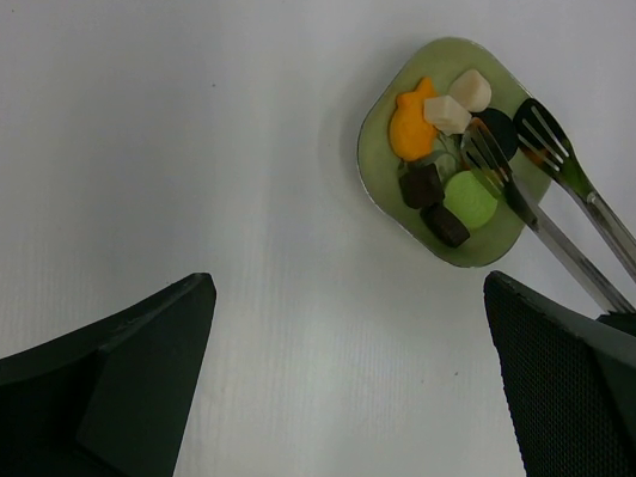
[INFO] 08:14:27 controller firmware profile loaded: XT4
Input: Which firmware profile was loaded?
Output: The loaded firmware profile was XT4.
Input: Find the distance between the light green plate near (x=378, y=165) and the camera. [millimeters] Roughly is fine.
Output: 322 millimeters
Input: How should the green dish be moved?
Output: Keep it level and lift it slowly so the small pieces in it don't spill.
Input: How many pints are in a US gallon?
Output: There are 8 US pints in a US gallon.
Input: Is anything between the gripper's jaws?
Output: No, the jaws are open with nothing gripped between them.
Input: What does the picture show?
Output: A green dish of small colourful pieces sits on a pale surface, with two metal fork-shaped ends resting over it and dark gripper jaws at the lower edges.
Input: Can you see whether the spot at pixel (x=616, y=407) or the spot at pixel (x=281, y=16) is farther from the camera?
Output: the spot at pixel (x=281, y=16)
